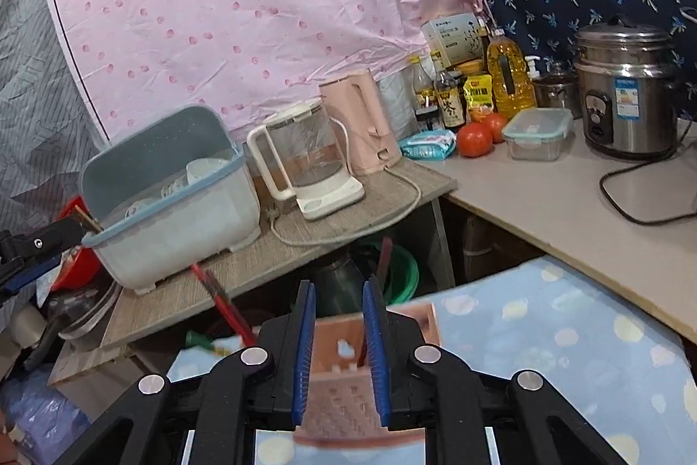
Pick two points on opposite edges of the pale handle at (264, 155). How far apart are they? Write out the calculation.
True span ≈ 17.2 cm
Edge pixels: (253, 129), (285, 200)
Apparent span = √((285 - 253)² + (200 - 129)²) = 78 px
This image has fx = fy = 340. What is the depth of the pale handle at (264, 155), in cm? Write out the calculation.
Depth = focal length · true span / apparent span = 340 · 17.2 / 78 = 75.0 cm
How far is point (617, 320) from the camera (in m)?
0.294
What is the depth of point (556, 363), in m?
0.293
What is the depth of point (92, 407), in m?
0.622
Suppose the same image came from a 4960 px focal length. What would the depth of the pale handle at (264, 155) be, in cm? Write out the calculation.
Depth = focal length · true span / apparent span = 4960 · 17.2 / 78 = 1093.7 cm
